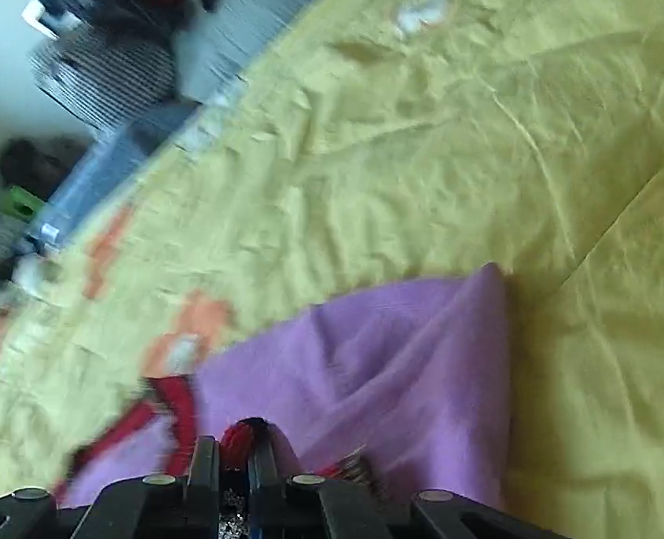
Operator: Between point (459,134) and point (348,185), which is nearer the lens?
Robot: point (459,134)
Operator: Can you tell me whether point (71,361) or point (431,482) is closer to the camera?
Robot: point (431,482)
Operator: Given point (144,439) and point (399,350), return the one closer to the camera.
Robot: point (399,350)
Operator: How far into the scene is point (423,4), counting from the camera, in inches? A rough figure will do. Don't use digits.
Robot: fourteen inches
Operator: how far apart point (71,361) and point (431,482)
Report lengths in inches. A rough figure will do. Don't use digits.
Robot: eighteen inches
